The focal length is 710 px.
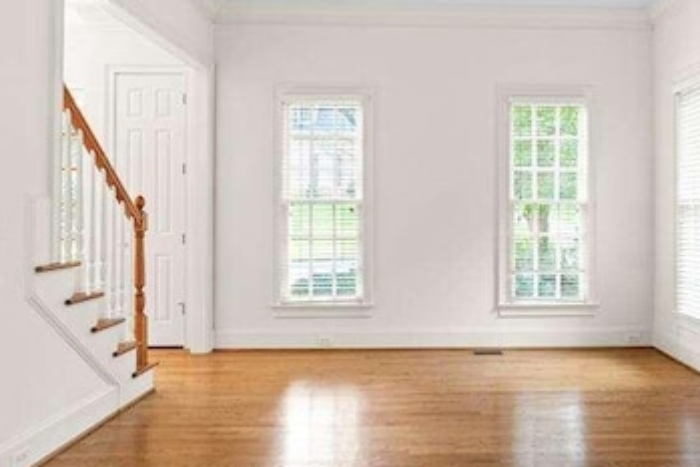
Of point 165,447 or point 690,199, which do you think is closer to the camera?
point 165,447

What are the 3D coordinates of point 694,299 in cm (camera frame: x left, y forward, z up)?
(-269, 524, -52)

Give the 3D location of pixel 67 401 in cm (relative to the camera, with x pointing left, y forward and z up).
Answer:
(146, 401, -88)

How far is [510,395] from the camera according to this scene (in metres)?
4.67

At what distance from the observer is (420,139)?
247 inches

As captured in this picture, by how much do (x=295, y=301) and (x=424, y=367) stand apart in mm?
1407

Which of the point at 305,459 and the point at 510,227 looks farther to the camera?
the point at 510,227

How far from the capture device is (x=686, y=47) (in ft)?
17.3

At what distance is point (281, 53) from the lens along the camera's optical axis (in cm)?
635

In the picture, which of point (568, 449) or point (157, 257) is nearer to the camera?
point (568, 449)

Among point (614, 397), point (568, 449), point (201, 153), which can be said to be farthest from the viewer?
point (201, 153)

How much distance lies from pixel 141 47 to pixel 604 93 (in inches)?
163

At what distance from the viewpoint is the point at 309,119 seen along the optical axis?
21.0 feet

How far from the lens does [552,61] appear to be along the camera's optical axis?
6.14 metres

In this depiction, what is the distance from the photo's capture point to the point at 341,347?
21.0ft

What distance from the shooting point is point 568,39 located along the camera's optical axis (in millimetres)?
6122

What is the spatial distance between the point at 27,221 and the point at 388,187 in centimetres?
331

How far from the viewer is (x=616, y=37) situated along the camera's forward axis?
239 inches

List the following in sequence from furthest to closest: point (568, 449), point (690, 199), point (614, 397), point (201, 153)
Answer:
point (201, 153)
point (690, 199)
point (614, 397)
point (568, 449)

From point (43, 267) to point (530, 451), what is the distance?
8.40 feet

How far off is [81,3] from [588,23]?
4.35 meters

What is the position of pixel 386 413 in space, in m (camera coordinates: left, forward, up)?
(-0.23, 4.34, -1.09)

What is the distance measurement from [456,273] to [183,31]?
3.00 meters
